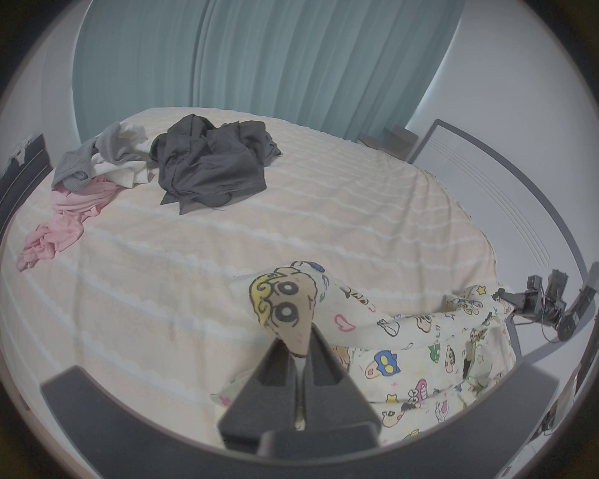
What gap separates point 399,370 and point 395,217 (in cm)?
39.2

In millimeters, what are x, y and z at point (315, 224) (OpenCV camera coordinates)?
(31, -30, 314)

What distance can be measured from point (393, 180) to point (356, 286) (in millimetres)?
586

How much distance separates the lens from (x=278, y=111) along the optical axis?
1027mm

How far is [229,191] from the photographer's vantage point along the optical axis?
274 millimetres

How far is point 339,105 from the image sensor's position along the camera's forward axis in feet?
3.305

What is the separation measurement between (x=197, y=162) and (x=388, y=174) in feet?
2.397

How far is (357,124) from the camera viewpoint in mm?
1162

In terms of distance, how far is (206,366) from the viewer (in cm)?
12.8

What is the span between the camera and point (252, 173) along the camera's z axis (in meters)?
0.316

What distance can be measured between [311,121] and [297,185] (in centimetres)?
107.4

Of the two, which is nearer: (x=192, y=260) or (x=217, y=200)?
(x=192, y=260)

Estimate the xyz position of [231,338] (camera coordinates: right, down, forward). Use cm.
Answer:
(-7.7, 11.1, 15.6)

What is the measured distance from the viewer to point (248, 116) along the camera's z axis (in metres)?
0.742

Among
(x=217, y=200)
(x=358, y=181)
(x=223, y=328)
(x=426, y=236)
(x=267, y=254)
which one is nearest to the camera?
(x=223, y=328)

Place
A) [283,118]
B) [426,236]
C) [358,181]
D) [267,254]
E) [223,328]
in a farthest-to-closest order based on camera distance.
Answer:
[283,118] → [358,181] → [426,236] → [267,254] → [223,328]

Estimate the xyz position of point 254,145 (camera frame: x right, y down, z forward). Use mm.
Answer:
(-108, -229, 351)

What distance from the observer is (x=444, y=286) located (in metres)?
0.306

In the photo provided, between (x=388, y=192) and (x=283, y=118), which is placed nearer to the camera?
(x=388, y=192)

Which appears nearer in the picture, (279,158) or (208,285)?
(208,285)

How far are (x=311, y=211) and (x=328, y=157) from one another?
0.393 meters

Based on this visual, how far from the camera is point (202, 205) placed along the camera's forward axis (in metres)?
0.268

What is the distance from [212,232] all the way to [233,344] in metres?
0.167
